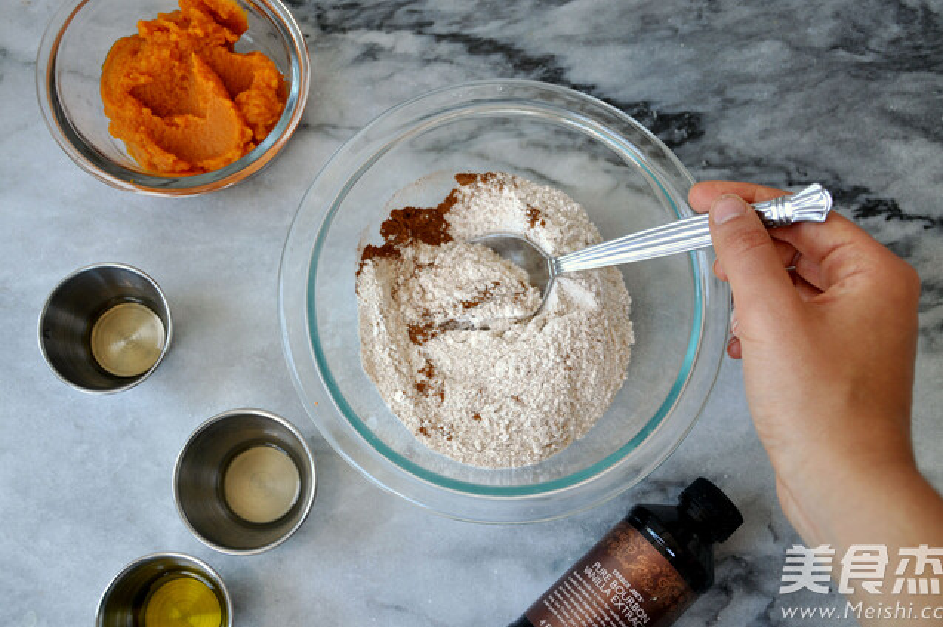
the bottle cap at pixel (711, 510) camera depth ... 42.3 cm
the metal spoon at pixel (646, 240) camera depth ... 39.1 cm
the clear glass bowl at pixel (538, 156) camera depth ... 47.3 cm
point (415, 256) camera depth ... 44.5 cm
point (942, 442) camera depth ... 47.5 cm
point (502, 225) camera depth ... 45.1 cm
